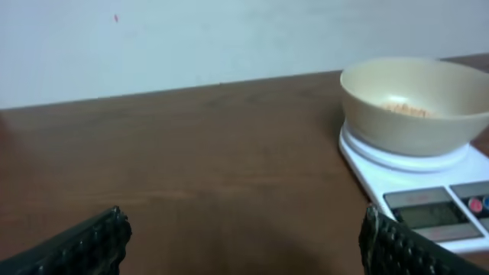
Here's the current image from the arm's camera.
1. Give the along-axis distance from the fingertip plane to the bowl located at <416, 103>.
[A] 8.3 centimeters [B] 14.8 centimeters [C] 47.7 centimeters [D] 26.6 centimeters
[D]
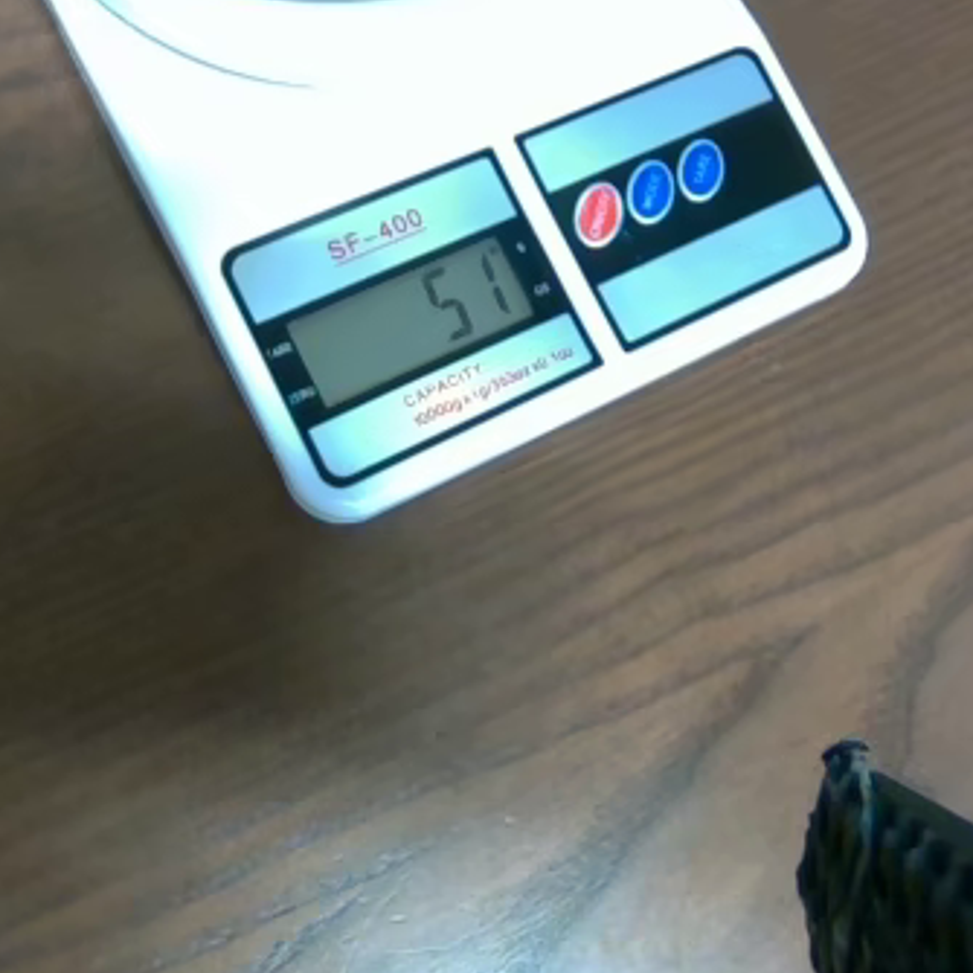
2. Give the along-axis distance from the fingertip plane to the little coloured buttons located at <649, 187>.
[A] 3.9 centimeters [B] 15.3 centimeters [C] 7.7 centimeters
[B]
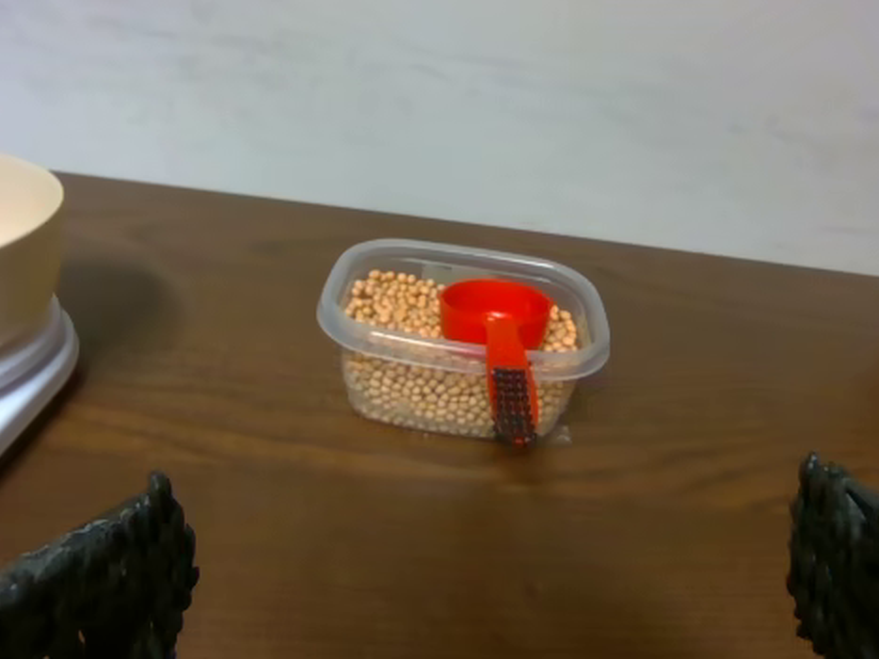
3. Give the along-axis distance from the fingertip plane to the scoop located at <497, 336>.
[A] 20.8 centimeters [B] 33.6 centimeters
[A]
